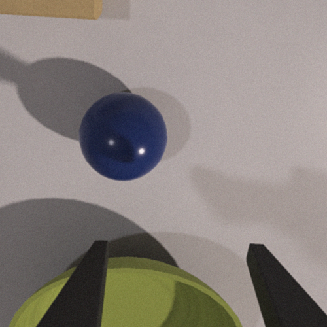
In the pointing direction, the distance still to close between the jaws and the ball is 40 mm.
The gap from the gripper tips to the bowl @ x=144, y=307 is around 139 mm.
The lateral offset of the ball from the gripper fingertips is 20 mm left.
